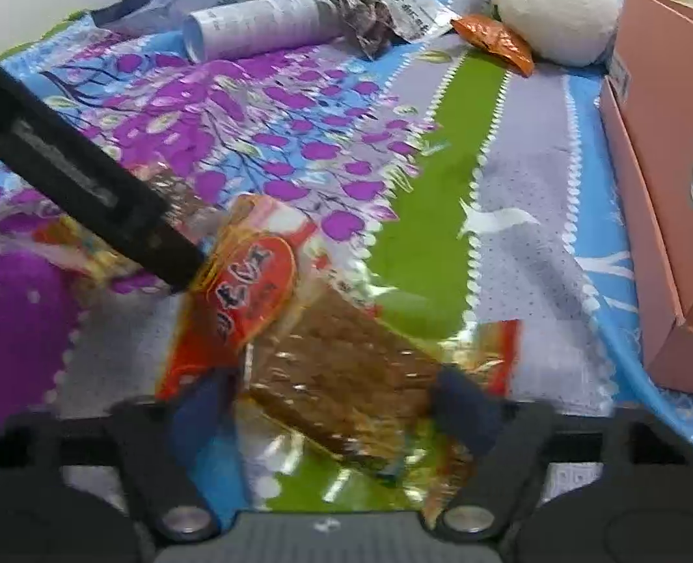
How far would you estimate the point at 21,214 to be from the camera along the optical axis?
0.224 m

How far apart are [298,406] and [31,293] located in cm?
13.9

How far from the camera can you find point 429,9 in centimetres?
49.2

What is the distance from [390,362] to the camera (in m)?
0.138

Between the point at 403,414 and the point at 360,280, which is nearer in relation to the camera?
the point at 403,414

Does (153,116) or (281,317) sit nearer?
(281,317)

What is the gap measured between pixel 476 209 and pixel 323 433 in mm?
154

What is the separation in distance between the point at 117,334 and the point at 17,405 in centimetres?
5.2

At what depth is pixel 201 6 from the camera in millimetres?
433

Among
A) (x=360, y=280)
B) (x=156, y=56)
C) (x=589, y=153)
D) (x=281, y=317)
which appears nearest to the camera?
(x=281, y=317)

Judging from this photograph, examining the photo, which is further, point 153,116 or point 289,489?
point 153,116

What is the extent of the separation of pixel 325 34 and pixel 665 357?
455mm

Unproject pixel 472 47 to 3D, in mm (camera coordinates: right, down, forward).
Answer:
(138, -253, 468)

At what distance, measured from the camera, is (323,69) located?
407mm

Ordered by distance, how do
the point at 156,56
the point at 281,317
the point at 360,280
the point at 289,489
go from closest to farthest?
the point at 289,489
the point at 281,317
the point at 360,280
the point at 156,56

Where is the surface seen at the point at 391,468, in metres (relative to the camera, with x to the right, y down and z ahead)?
(0.013, 0.055, 0.134)

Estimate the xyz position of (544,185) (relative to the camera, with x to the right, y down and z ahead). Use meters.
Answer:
(0.118, -0.056, 0.267)

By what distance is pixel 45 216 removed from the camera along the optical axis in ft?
0.727

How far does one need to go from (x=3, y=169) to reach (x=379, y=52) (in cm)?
35.3

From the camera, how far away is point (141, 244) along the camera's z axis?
0.157 m

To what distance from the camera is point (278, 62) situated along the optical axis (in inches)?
16.44

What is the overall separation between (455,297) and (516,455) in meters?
0.125

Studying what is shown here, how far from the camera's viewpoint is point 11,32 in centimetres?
91.3
